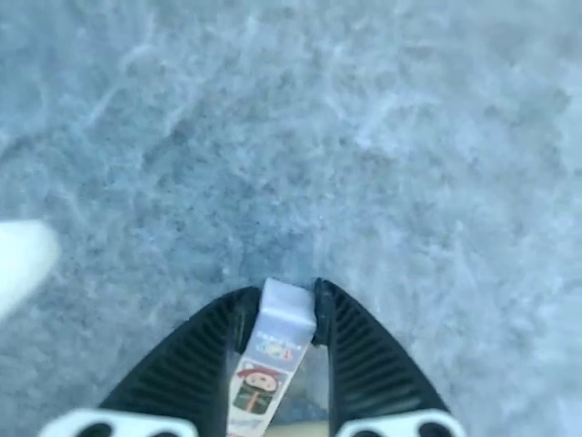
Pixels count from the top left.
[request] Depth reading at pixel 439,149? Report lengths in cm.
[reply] About 10.7 centimeters.
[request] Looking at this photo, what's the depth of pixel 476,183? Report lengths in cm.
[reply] About 11.0 centimeters.
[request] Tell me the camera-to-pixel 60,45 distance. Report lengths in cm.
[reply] About 9.7 centimeters.
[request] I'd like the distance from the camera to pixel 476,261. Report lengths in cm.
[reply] About 12.0 centimeters.
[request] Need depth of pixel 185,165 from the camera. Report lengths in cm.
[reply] About 10.9 centimeters.
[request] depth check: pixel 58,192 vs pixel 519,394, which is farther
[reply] Pixel 519,394.
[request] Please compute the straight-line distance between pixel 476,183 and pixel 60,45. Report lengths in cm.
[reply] About 10.9 centimeters.
